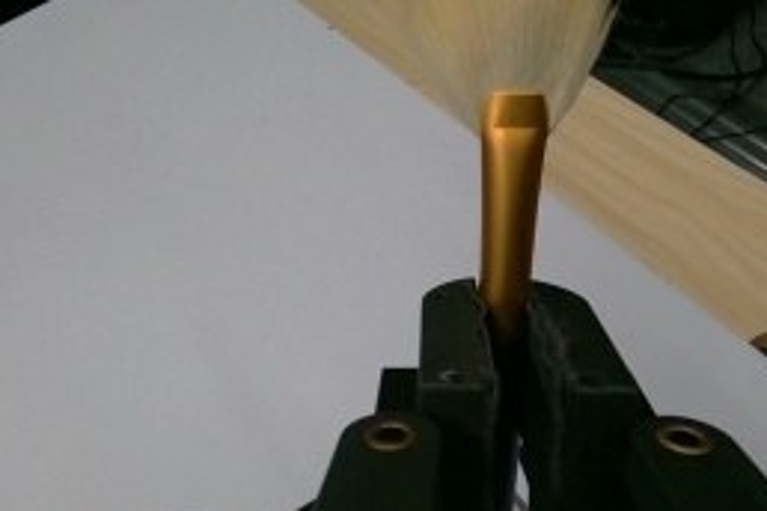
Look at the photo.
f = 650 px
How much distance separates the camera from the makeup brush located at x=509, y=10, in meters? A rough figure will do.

The camera is 0.09 meters from the makeup brush located at x=509, y=10.

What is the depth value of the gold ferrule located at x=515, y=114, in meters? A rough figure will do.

I'd say 0.09 meters.

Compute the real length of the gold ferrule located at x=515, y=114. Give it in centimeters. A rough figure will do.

Approximately 4 centimeters.

